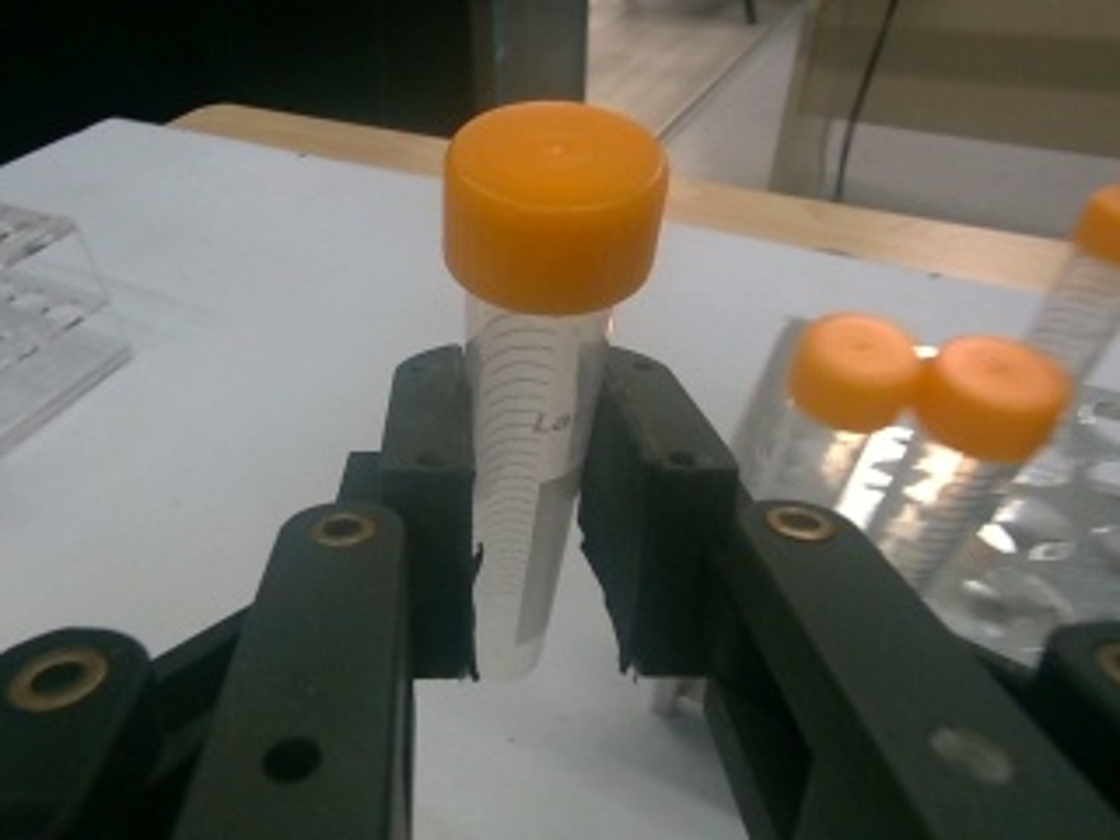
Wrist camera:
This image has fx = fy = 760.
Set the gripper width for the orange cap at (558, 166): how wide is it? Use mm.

18 millimetres

